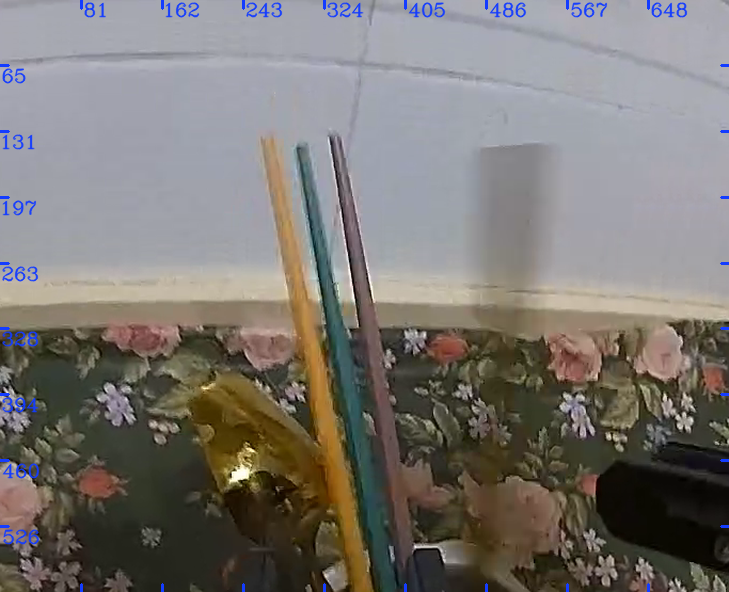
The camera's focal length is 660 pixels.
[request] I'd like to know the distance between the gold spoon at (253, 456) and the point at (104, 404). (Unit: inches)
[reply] In the real scene, the gold spoon at (253, 456) and the point at (104, 404) are separated by 7.7 inches, point to point.
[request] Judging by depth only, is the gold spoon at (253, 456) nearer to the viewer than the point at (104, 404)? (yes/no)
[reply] Yes
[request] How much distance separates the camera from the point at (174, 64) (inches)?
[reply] Relative to the camera, the point at (174, 64) sits at a depth of 10.8 inches.
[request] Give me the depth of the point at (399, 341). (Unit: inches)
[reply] Relative to the camera, the point at (399, 341) sits at a depth of 15.0 inches.
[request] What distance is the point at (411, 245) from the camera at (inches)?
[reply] From where the picture was taken, the point at (411, 245) is about 14.4 inches away.
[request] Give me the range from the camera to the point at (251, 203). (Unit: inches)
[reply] The camera sees the point at (251, 203) at a depth of 13.0 inches.
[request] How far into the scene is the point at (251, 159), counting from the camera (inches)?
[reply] The scene depth at the point at (251, 159) is 12.4 inches.
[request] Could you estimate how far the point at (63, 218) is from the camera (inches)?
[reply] In camera coordinates, the point at (63, 218) has a depth of 12.3 inches.
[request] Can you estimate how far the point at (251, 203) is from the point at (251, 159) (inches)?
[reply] Between the point at (251, 159) and the point at (251, 203), the distance is 1.0 inches.
